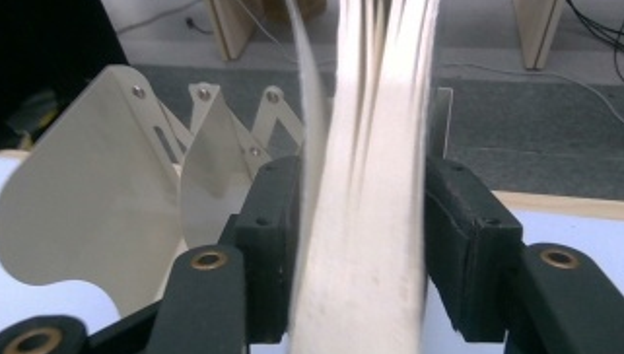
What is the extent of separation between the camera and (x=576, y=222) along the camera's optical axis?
1.162 feet

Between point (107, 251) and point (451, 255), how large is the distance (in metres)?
0.28

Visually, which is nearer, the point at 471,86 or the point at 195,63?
the point at 471,86

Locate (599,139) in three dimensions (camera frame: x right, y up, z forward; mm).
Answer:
(886, 116, 1267)

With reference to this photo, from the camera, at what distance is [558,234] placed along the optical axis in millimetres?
349

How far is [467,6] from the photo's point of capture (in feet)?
6.05

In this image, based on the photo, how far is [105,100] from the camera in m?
0.28

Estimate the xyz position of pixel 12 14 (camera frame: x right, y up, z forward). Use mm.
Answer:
(-911, 495, 1284)

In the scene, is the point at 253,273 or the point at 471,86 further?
the point at 471,86

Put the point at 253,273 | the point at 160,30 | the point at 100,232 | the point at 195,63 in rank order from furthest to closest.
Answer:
the point at 160,30, the point at 195,63, the point at 100,232, the point at 253,273

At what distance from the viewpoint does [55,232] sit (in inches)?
10.02

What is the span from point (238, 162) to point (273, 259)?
0.26 metres

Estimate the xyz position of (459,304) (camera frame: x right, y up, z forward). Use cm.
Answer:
(2.7, -2.3, 7.6)

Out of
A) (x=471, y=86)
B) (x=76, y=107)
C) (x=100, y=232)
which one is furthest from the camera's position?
(x=471, y=86)

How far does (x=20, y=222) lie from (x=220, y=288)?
22.2cm

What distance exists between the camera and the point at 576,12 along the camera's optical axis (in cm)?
167.9

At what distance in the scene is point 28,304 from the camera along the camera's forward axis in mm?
370

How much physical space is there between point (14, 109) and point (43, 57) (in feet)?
0.78

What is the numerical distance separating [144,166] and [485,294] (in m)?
0.31

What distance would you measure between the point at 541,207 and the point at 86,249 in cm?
37.6

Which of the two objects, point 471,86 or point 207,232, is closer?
point 207,232

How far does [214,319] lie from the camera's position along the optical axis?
0.06 meters

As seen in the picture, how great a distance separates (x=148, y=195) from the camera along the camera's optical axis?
343 millimetres
